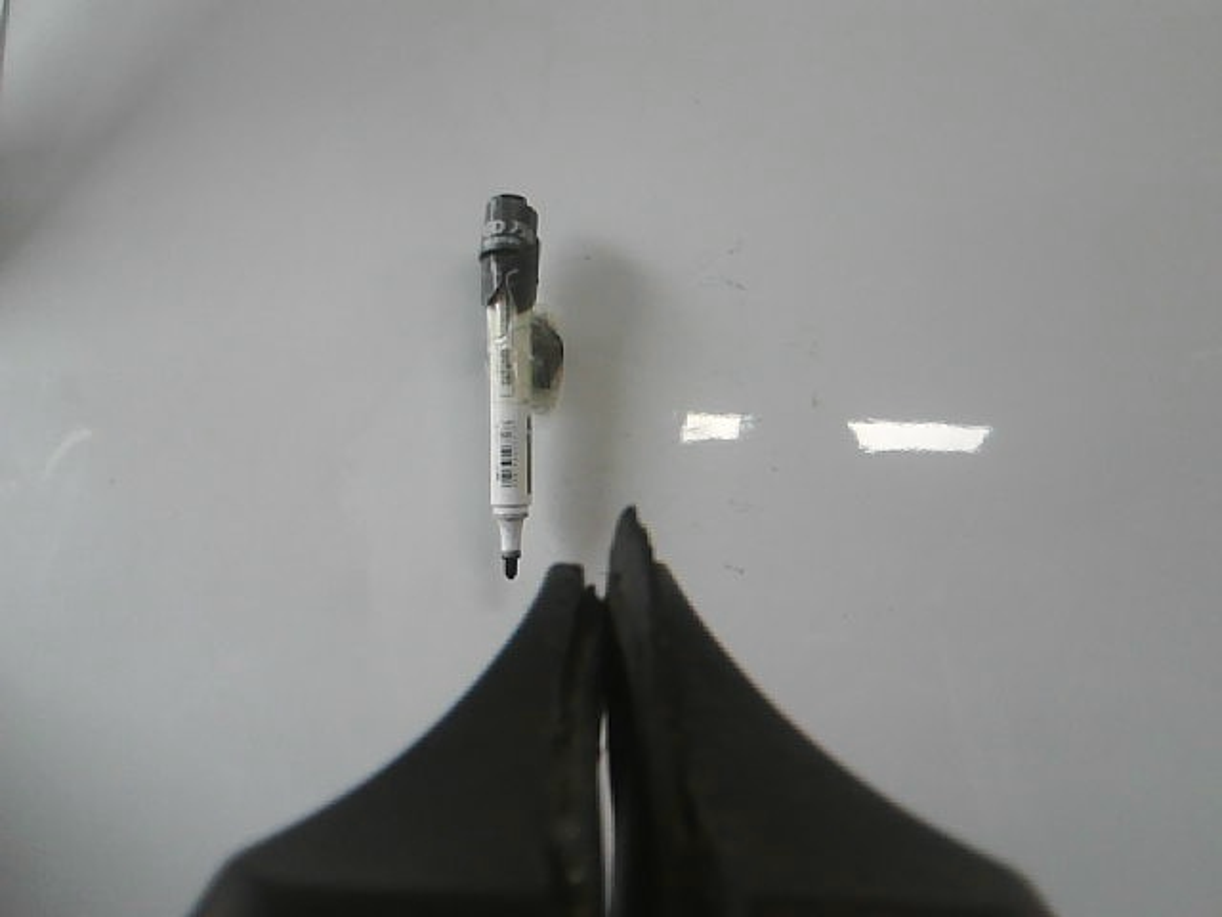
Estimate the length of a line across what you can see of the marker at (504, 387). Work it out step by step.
Physical size ~ 12.2 cm
Endpoints: (500, 547), (511, 195)
Size in pixels = sqrt((511 - 500)**2 + (547 - 195)**2) = 352 px
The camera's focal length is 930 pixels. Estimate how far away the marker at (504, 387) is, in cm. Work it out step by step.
Distance from the camera = focal length * physical size / size in pixels = 930 * 12.2 / 352 = 32.2 cm
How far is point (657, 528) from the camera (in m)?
0.350
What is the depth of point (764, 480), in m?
0.351
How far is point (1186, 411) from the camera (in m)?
0.351
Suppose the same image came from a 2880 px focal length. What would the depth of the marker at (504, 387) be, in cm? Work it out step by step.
Distance from the camera = focal length * physical size / size in pixels = 2880 * 12.2 / 352 = 99.8 cm
